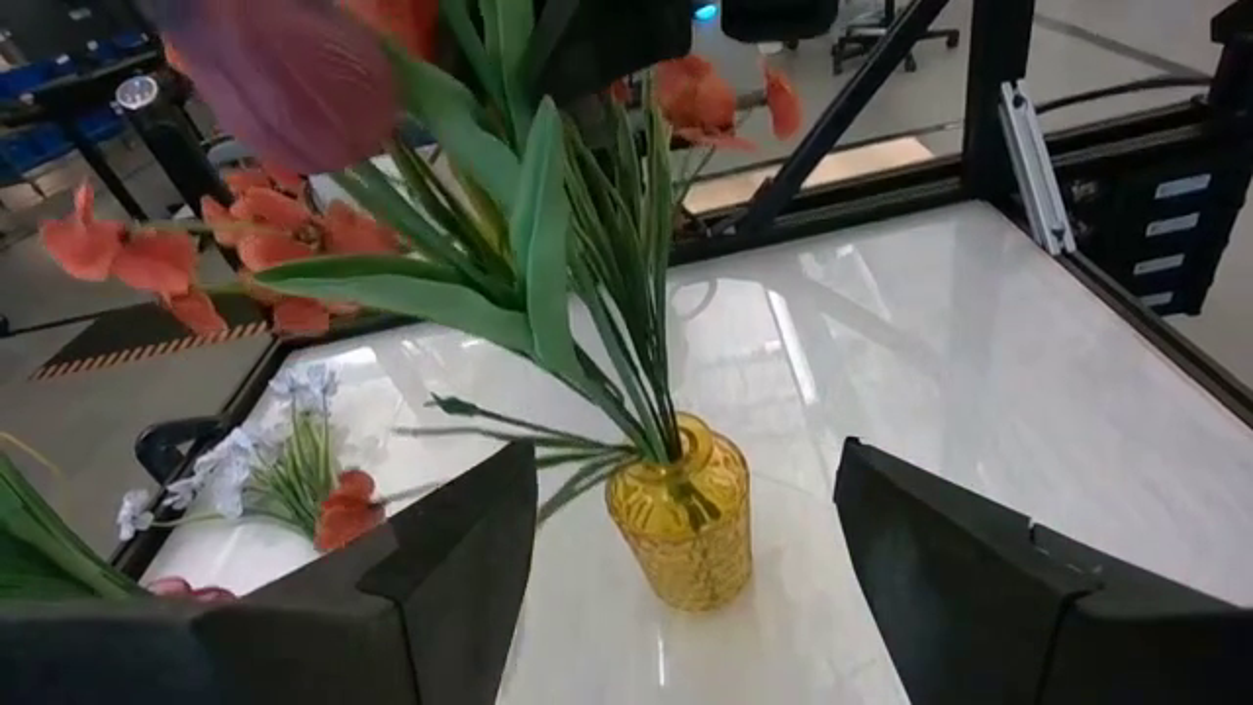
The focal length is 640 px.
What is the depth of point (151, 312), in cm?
299.4
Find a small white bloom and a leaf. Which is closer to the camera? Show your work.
Small white bloom: pixel (132, 516), depth ~ 47.2 cm
Leaf: pixel (398, 284), depth ~ 16.1 cm
Depths: 16.1 < 47.2
Closer: leaf
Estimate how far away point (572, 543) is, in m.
0.396
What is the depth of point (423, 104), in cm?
14.1
